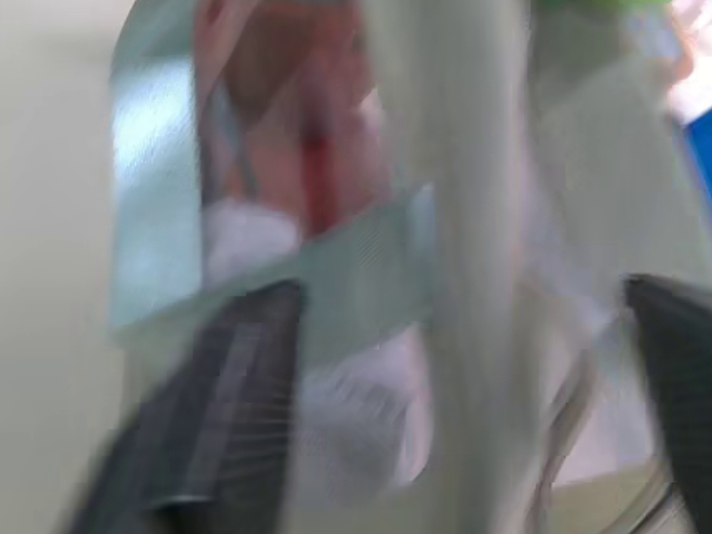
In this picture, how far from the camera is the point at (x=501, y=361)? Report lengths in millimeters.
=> 95 millimeters from the camera.
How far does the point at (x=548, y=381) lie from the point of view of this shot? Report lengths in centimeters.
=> Maybe 10.5 centimeters.
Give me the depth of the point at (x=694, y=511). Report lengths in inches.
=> Around 3.0 inches.
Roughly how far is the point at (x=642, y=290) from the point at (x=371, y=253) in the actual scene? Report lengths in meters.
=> Estimated: 0.043 meters.
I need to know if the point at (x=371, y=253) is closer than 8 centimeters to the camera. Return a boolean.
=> false
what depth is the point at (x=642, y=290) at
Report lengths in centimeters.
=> 9.7 centimeters or so.
